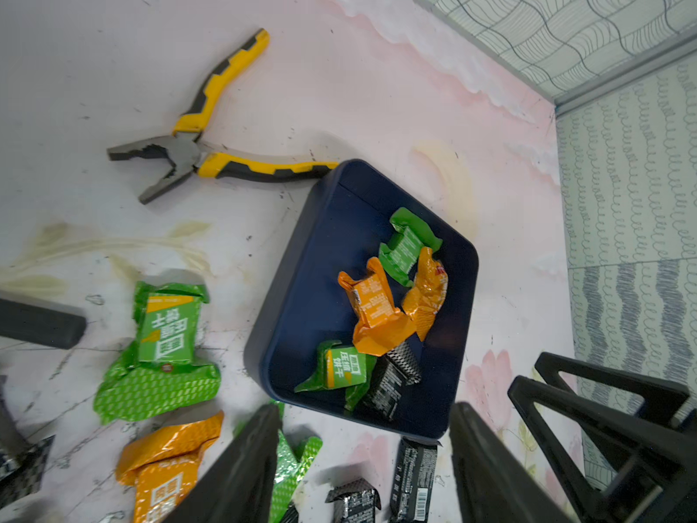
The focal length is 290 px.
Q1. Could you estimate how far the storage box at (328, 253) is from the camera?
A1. Approximately 28.7 cm

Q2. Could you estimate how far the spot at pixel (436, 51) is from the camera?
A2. Approximately 40.7 cm

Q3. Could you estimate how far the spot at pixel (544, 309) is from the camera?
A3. Approximately 48.2 cm

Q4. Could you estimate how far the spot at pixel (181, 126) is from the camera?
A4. Approximately 22.2 cm

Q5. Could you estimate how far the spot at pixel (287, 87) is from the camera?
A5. Approximately 28.5 cm

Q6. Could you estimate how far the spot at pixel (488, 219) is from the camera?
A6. Approximately 42.8 cm

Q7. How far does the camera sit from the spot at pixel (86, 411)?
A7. Approximately 19.5 cm

